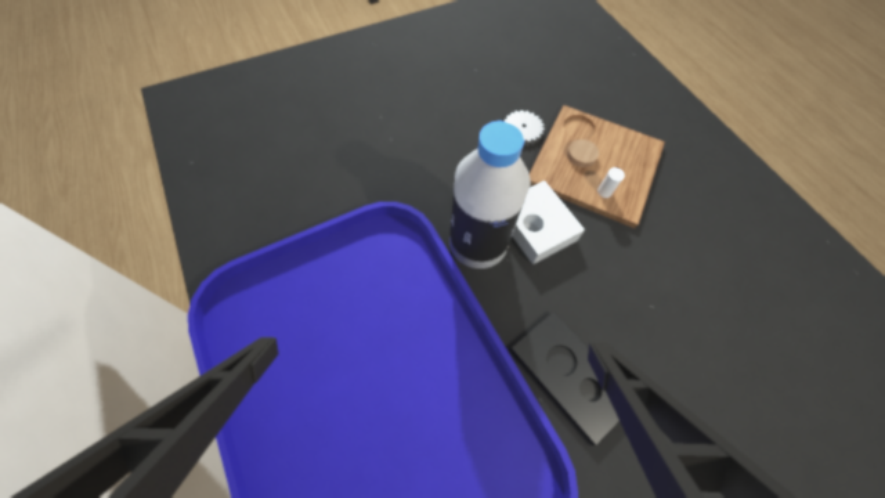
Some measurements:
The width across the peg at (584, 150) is 3.2 centimeters.
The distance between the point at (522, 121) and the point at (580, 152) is 7.9 centimeters.
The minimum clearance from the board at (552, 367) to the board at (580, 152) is 12.7 centimeters.
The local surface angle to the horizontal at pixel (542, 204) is 0 degrees.
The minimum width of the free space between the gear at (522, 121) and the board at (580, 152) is 0.7 centimeters.
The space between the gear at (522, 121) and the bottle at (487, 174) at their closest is 10.7 centimeters.
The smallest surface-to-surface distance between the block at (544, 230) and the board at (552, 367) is 5.2 centimeters.
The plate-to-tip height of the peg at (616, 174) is 3.0 centimeters.
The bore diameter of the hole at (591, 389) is 1.9 centimeters.
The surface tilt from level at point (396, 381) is 0 degrees.
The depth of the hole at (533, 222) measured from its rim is 1.9 centimeters.
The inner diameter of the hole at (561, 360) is 2.6 centimeters.
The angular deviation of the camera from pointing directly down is 27 degrees.
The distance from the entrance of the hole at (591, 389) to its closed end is 0.7 centimeters.
